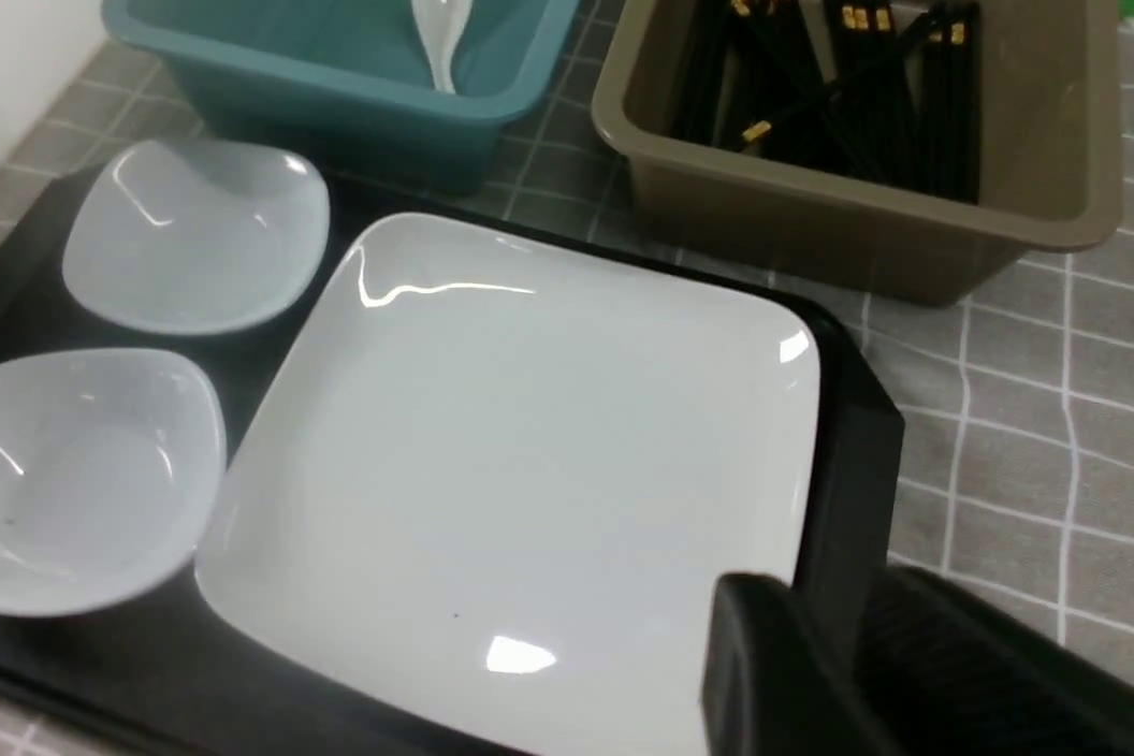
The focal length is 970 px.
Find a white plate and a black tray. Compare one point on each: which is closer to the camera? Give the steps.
White plate: at (525, 453), depth ~ 44.4 cm
Black tray: at (143, 671), depth ~ 39.6 cm
Comparison: 39.6 < 44.4
Closer to the camera: black tray
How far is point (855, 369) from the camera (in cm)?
44.5
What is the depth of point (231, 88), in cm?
49.6
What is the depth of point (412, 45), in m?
0.603
